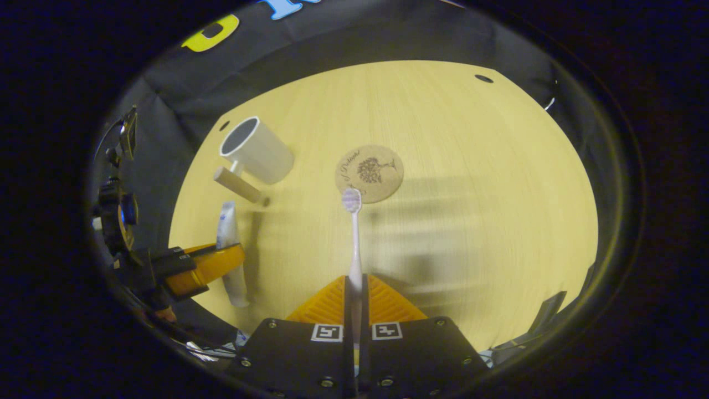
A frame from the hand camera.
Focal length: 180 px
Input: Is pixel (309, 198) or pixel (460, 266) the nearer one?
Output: pixel (460, 266)
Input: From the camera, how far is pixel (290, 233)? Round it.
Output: 21 cm
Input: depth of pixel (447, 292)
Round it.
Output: 14 cm
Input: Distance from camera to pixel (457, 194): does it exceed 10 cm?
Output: yes
